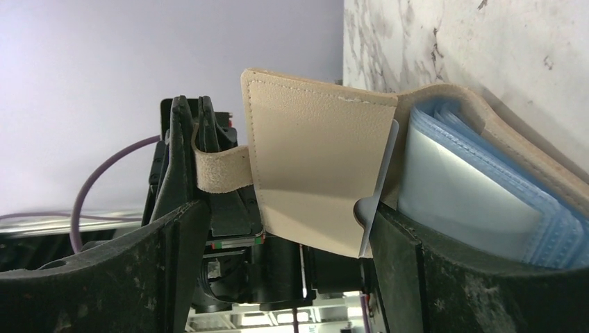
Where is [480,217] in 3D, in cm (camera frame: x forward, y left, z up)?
(8.6, -5.3, -1.4)

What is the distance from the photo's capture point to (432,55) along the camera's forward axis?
0.442ft

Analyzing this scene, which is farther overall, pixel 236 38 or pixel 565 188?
pixel 236 38

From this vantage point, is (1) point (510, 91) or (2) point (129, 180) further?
(2) point (129, 180)

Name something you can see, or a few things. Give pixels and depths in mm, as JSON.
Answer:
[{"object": "credit cards", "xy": [466, 188], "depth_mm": 88}]

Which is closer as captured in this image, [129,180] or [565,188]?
[565,188]

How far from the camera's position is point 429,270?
7.9 cm

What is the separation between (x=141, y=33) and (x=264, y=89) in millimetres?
418

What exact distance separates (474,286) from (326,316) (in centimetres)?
226.9

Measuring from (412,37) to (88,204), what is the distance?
0.818 metres

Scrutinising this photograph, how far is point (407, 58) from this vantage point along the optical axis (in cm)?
16.7

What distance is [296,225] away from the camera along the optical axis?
0.143m

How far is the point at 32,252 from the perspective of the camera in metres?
0.789

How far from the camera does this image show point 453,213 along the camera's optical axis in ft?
0.312

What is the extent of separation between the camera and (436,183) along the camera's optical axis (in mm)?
98

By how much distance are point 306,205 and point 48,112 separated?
23.56 inches

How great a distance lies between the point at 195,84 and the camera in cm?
49.4

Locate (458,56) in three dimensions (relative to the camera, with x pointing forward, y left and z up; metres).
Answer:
(0.113, -0.062, 0.042)
